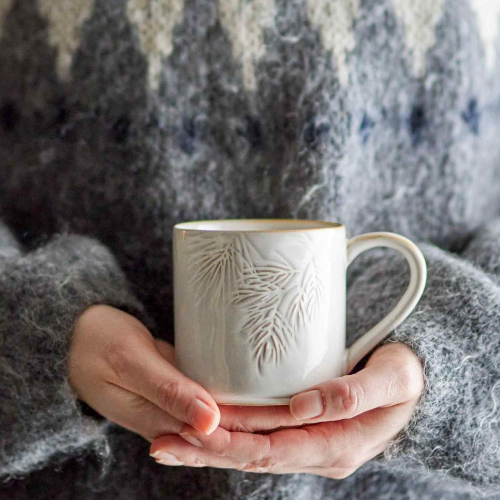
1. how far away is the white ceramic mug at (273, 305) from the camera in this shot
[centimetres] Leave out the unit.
43.5
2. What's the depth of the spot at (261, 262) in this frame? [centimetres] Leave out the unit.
43.1
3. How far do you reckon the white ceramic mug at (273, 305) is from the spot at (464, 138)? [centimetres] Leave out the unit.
20.7
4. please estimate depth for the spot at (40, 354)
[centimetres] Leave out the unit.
50.0
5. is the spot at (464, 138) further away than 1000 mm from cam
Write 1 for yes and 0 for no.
0
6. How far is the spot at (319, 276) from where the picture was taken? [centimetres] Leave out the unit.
44.2
